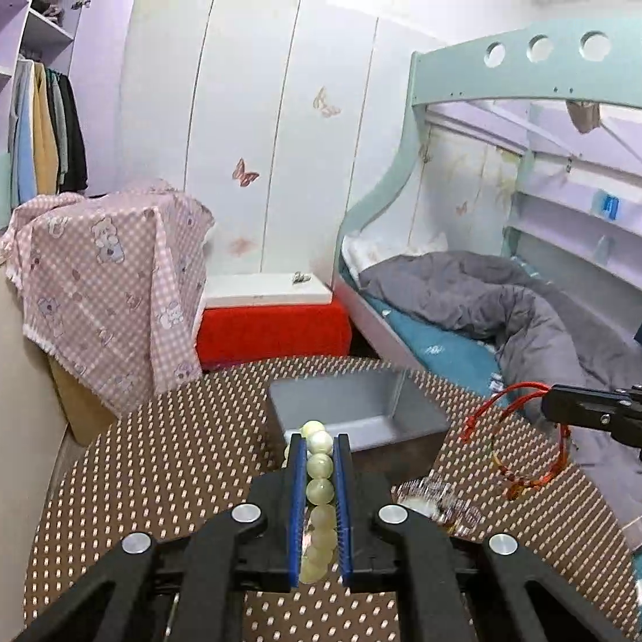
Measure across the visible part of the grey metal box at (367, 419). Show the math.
True size ≈ 16.1 cm
Edges: (268, 395), (443, 439)
Apparent size = sqrt((443 - 268)^2 + (439 - 395)^2) = 180 px
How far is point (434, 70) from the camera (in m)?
1.177
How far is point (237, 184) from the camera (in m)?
1.474
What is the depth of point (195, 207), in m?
1.247
